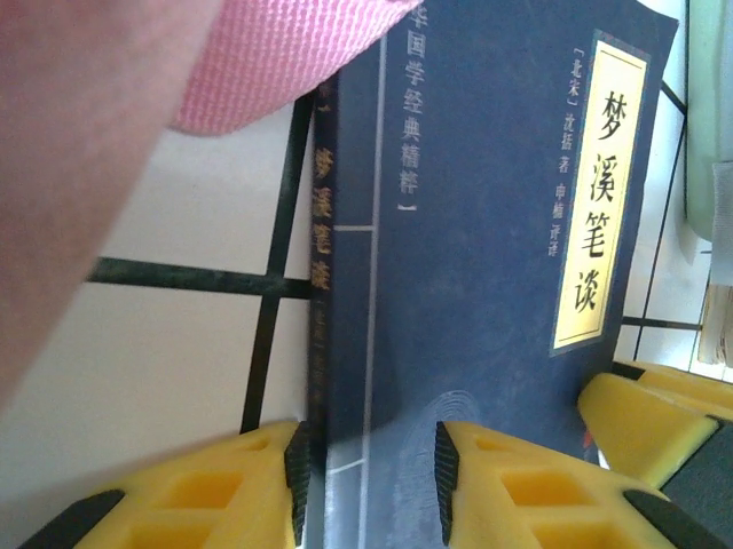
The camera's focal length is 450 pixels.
Of the spot at pixel x=84, y=240 and the book @ x=494, y=229, the lower depth value goes to the spot at pixel x=84, y=240.
Of the spot at pixel x=227, y=461 and the spot at pixel x=659, y=372, the lower depth value goes to the spot at pixel x=227, y=461.
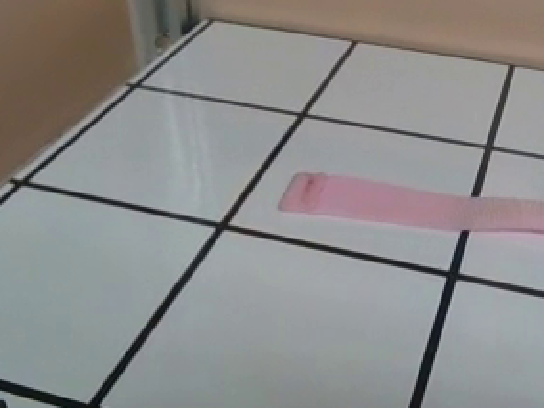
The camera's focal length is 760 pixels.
Of the long pink strap @ x=531, y=215 and the spot at pixel x=433, y=48, the lower depth value goes to the long pink strap @ x=531, y=215.
Of the spot at pixel x=79, y=179 and the spot at pixel x=529, y=248, the lower depth value goes to the spot at pixel x=529, y=248.
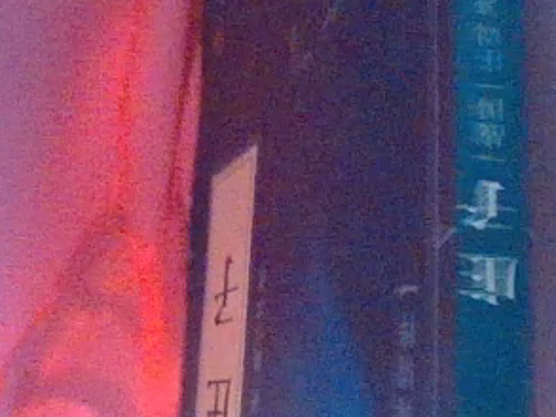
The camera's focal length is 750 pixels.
Of the dark blue book @ x=353, y=224 and the spot at pixel x=219, y=372, the lower depth value goes to the dark blue book @ x=353, y=224.
Of the spot at pixel x=245, y=154 and the spot at pixel x=374, y=270, the lower depth value goes to the spot at pixel x=374, y=270.
